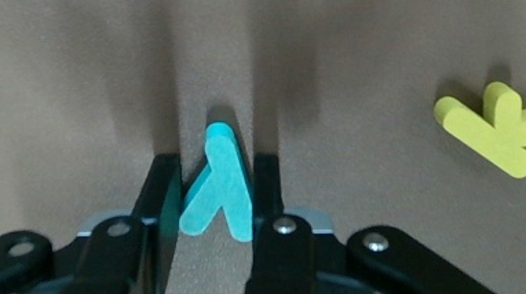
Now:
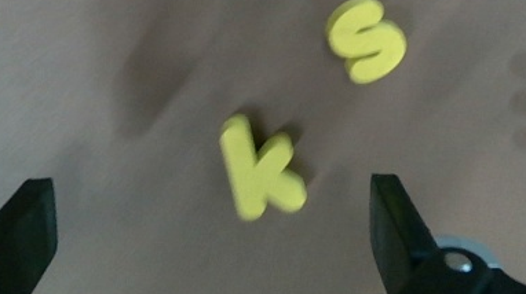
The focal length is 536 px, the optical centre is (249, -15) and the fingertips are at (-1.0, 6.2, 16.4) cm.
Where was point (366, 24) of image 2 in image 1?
out of view
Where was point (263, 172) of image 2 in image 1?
[505, 128]
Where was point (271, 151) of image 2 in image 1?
[497, 106]
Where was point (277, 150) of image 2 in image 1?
[502, 102]
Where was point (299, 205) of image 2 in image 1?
out of view
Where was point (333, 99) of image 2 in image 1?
[513, 15]
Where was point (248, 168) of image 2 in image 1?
[489, 135]
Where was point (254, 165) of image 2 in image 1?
[492, 129]
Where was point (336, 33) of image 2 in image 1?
out of view
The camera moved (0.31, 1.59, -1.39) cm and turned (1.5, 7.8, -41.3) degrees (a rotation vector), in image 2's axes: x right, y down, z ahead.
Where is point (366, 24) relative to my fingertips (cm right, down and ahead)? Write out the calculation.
In image 1: out of view, so can't triangulate
Depth by eye ≈ 16.1 cm
Right of the camera = (x - centre x) × depth / focal length = (366 - 249) × 16.1 / 536 = 3.5 cm
Down from the camera = (y - centre y) × depth / focal length = (24 - (-15)) × 16.1 / 536 = 1.2 cm
From the fingertips = (right, down, depth) - fingertips = (3.5, 1.2, 16.1) - (-1.0, 6.2, 16.4) = (4.5, -5.0, -0.3) cm
Would the fingertips close on that exact spot? no
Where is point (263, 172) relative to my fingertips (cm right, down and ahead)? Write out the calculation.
In image 1: (505, 128)
Lens distortion: small
Without the rotation = (505, 128) rotated by (-1.5, -7.8, 41.3) degrees = (273, 242)
Shift in y = 242 - 172 = 70 px
Pixels from centre = 242 - (-15) = 257 px
Depth = (focal length × move down - pixels from centre × move ahead) / shift = (536 × 1.59 - 257 × (-1.39)) / 70 = (852.24 - (-357.23)) / 70 = 1209.47 / 70 = 17.3 cm
Right of the camera = (x - centre x) × depth / focal length = (263 - 249) × 17.3 / 536 = 0.5 cm
Down from the camera = (y - centre y) × depth / focal length = (172 - (-15)) × 17.3 / 536 = 6.0 cm
From the fingertips = (right, down, depth) - fingertips = (0.5, 6.0, 17.3) - (-1.0, 6.2, 16.4) = (1.5, -0.2, 0.9) cm
Would the fingertips close on that exact spot? maybe
